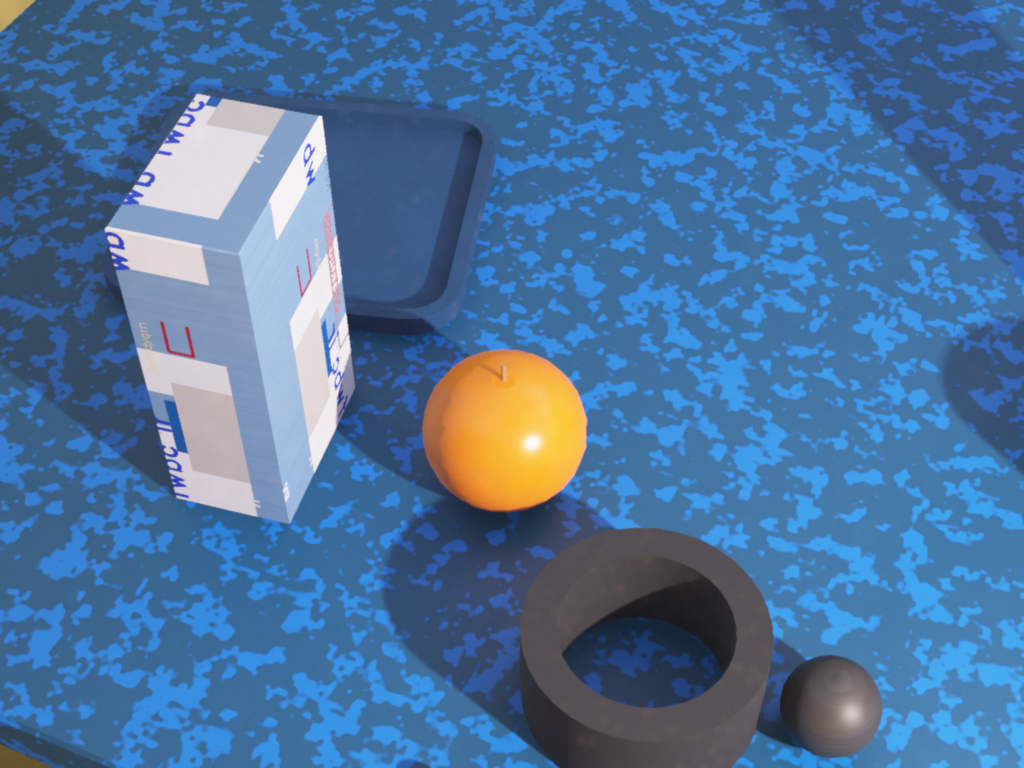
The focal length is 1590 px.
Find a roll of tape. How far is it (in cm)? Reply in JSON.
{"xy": [656, 591], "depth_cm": 71.5}
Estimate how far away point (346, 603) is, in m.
0.739
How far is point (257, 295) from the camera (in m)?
0.665
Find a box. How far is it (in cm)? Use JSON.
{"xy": [238, 303], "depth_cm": 65.9}
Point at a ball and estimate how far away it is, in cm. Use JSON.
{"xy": [831, 706], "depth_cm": 65.5}
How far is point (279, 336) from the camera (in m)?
0.702
